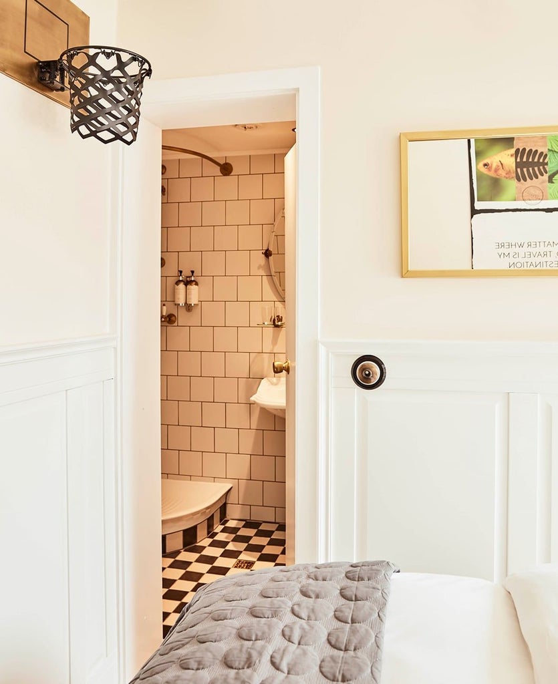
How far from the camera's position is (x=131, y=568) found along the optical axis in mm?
2111

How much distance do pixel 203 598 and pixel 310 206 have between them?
1263mm

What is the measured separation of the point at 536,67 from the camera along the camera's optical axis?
69.7 inches

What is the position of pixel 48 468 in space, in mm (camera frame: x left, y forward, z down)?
(660, 1639, 363)

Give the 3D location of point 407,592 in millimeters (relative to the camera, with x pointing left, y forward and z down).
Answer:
(-238, 1060, 465)

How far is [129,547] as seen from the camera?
6.86 feet

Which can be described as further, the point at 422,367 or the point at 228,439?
the point at 228,439

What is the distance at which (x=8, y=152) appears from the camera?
147 cm

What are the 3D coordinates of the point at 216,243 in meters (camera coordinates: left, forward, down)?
(0.41, 3.72, -0.64)

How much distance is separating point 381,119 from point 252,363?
2.07 metres

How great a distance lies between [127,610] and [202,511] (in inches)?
52.7

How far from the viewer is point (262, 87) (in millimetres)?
1925

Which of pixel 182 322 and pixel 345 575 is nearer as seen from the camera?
pixel 345 575

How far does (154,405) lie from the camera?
2.27m

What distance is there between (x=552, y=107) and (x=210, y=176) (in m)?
2.36

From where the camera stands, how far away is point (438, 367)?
1.84 meters

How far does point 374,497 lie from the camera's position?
190 centimetres

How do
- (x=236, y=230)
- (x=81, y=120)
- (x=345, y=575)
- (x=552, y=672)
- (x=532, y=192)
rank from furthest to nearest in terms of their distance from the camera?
(x=236, y=230) > (x=532, y=192) > (x=81, y=120) > (x=345, y=575) > (x=552, y=672)

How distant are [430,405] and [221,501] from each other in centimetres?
214

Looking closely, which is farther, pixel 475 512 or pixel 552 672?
pixel 475 512

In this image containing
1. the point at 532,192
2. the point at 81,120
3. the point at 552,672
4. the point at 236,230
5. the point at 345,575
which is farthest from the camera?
the point at 236,230

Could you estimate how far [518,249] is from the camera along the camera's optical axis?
178 cm

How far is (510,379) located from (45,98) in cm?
162
